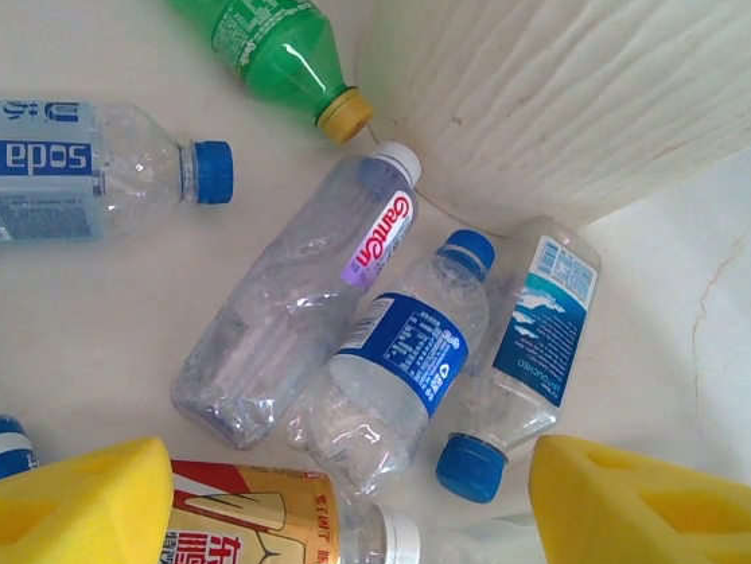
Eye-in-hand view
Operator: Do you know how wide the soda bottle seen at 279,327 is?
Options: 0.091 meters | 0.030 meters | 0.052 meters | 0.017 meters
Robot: 0.052 meters
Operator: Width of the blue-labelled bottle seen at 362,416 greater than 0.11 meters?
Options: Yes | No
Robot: No
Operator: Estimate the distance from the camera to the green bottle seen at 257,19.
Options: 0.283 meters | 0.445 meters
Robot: 0.283 meters
